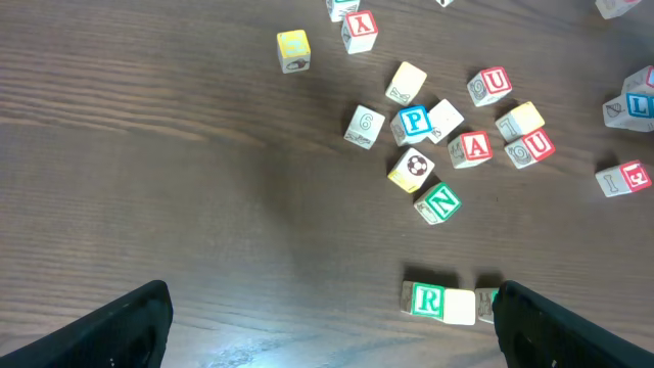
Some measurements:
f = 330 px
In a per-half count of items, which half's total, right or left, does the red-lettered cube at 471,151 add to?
right

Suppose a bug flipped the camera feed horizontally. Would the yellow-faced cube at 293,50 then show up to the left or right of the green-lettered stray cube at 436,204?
right

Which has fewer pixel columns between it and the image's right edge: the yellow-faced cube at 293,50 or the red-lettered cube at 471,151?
the red-lettered cube

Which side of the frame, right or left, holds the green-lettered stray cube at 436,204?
right

